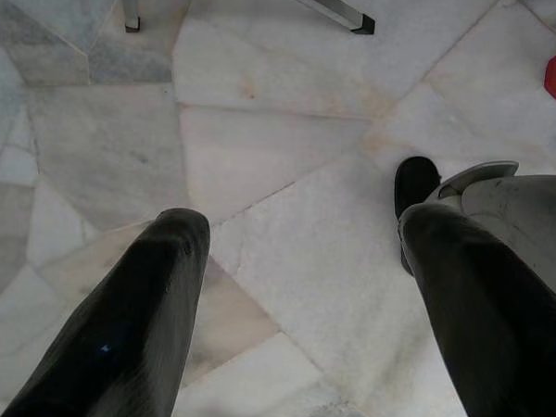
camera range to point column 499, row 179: 29.0 centimetres.
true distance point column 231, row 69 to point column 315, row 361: 52.6 centimetres.
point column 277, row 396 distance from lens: 68.7 centimetres.
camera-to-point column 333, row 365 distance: 66.0 centimetres.
